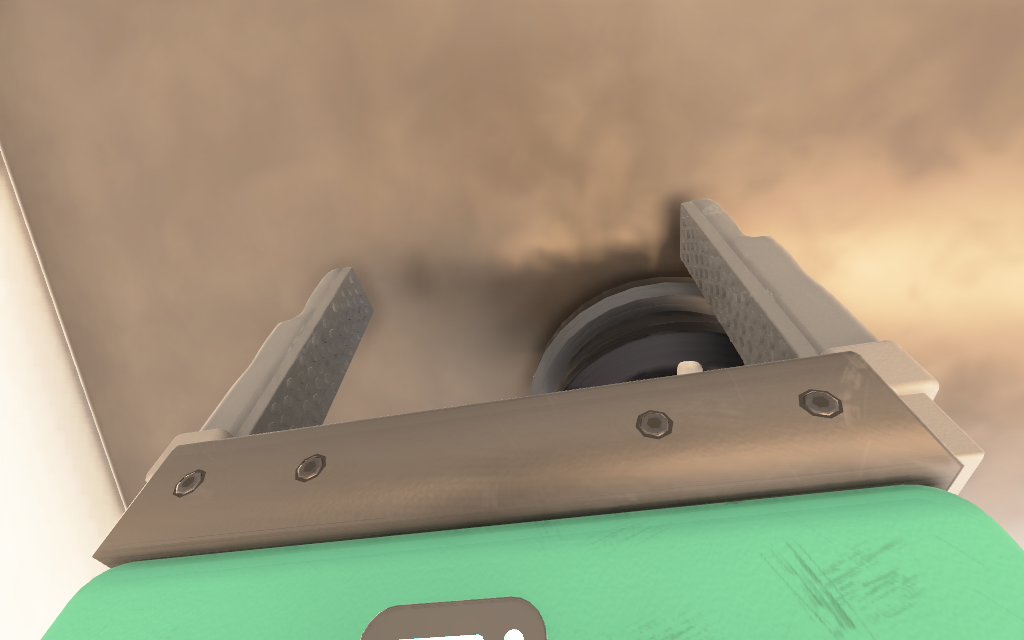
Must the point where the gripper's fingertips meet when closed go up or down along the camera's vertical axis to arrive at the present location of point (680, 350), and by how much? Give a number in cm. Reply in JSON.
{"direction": "down", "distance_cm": 2.9}

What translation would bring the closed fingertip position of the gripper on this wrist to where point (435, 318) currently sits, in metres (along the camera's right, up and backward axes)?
(-0.033, -0.020, -0.033)

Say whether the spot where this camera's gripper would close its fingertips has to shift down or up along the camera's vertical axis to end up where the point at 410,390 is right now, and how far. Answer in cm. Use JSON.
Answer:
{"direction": "down", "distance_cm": 5.2}

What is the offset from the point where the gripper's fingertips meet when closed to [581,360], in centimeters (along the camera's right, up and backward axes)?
(2.2, -3.3, 1.1)

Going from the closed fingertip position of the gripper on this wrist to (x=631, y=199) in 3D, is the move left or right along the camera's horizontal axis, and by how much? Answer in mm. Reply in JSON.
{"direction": "right", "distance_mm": 43}

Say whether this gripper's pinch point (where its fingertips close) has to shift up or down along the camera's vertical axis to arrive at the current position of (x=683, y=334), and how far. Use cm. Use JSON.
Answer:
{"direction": "down", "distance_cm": 2.4}

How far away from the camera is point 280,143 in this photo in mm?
179

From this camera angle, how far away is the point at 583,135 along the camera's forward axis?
0.514 feet

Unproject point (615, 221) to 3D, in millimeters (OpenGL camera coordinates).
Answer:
(38, 36, -162)

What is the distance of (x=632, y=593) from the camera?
43 mm

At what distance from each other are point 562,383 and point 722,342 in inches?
1.96

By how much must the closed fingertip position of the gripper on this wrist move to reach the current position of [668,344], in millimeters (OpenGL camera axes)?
(43, -27, 30)

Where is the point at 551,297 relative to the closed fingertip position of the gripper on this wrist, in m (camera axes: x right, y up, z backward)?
(0.015, -0.011, -0.022)

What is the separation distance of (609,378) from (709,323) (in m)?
0.036

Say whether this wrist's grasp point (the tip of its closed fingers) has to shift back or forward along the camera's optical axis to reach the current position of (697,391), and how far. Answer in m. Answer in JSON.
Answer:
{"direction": "back", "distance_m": 0.090}

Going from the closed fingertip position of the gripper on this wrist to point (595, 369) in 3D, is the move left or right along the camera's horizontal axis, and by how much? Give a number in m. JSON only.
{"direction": "right", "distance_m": 0.024}

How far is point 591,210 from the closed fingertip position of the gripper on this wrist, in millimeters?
37

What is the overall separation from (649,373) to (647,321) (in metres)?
0.024

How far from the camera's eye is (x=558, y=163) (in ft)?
0.527

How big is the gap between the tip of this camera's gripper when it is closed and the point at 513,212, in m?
0.027
